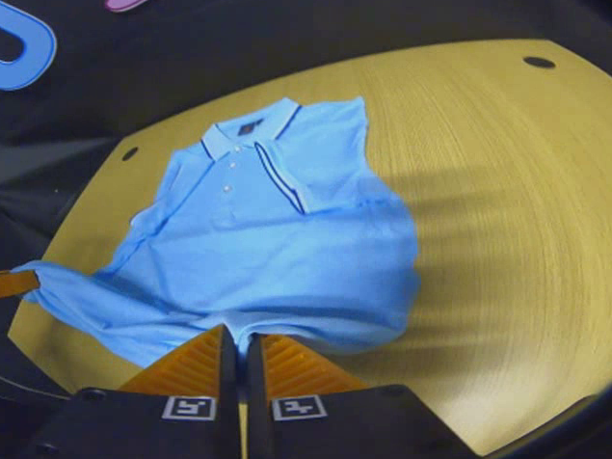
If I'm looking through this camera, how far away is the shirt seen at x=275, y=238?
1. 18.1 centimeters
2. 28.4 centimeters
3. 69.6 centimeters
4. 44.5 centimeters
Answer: 2
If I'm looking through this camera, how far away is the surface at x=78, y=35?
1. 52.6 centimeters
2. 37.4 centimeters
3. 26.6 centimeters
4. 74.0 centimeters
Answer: 3
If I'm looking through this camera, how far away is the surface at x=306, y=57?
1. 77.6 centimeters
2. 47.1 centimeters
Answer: 2
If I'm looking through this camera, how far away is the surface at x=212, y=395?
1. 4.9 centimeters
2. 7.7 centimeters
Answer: 2
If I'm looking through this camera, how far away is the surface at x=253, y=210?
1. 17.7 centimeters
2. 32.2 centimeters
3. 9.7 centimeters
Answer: 2
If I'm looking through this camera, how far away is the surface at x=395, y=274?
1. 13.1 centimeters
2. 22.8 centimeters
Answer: 2
